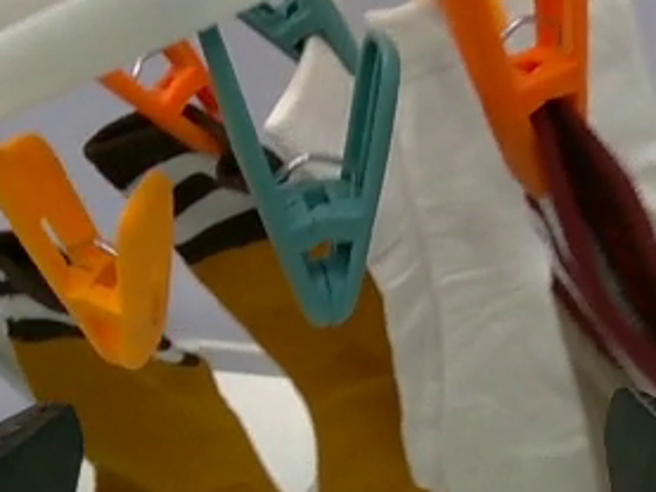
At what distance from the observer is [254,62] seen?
0.524 m

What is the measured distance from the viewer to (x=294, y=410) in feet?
2.246

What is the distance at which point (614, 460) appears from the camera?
144 millimetres

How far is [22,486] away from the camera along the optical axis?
4.98 inches

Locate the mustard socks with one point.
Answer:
(181, 483)

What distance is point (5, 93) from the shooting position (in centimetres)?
15.3
